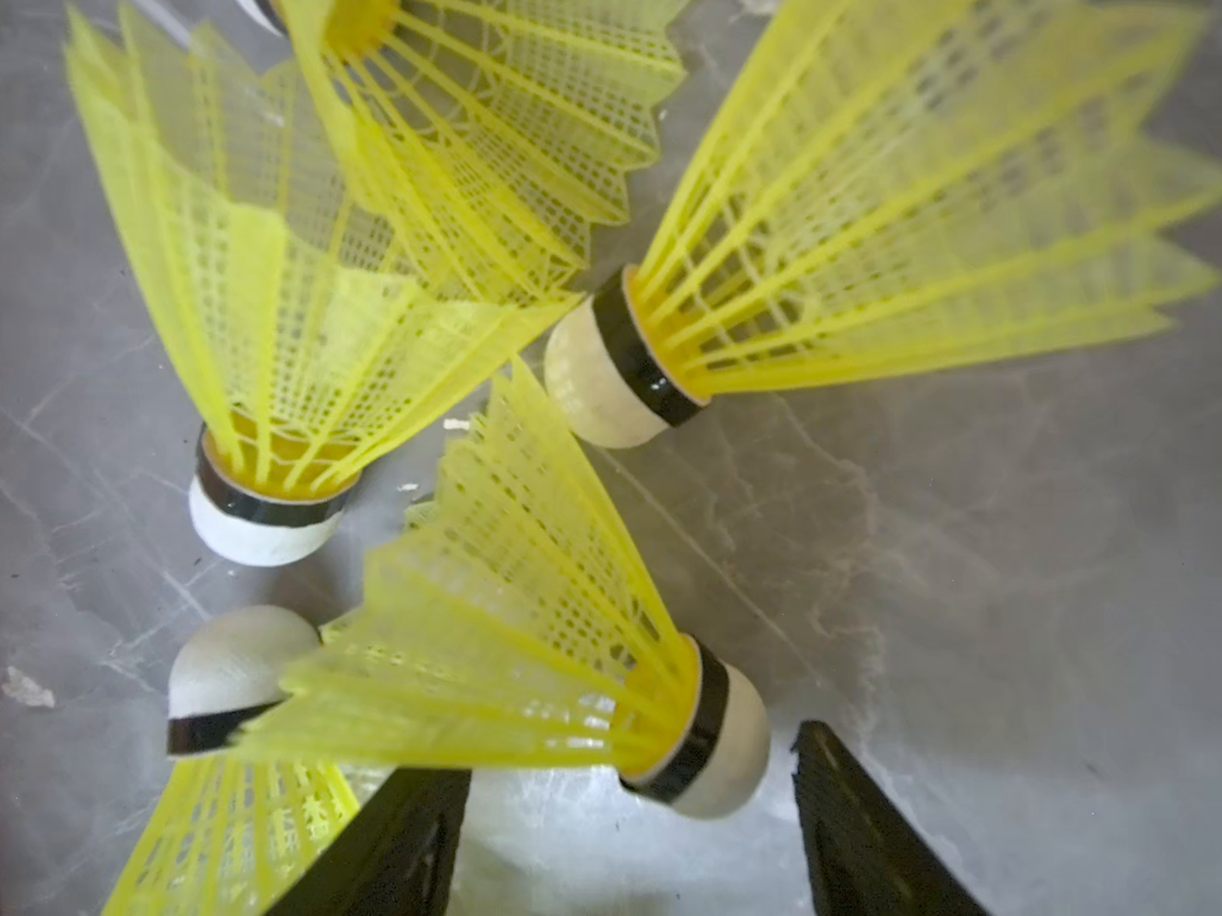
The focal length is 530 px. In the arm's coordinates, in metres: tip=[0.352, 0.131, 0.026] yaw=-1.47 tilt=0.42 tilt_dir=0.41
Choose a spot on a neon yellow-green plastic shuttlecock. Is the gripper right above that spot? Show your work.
Neon yellow-green plastic shuttlecock: pixel (240, 826)
Spot straight below the gripper: (635, 696)
Error right in the image ≈ -0.070 m
Error up in the image ≈ -0.014 m
Image right, in the arm's axes = (cos(yaw), sin(yaw)) = (cos(-1.47), sin(-1.47)) = (0.101, -0.995)
Image up, in the arm's axes = (-sin(yaw), cos(yaw)) = (0.995, 0.101)
Move = error right * image right + error up * image up = -0.070 * (0.101, -0.995) + (-0.014) * (0.995, 0.101) = (-0.021, 0.068) m
New position = tip + move = (0.352, 0.131) + (-0.021, 0.068) = (0.331, 0.199) m
Distance to move = sqrt((-0.021)^2 + 0.068^2) = 0.071 m
Lined up (within 0.02 m)? 0.071 >= 0.02, so no
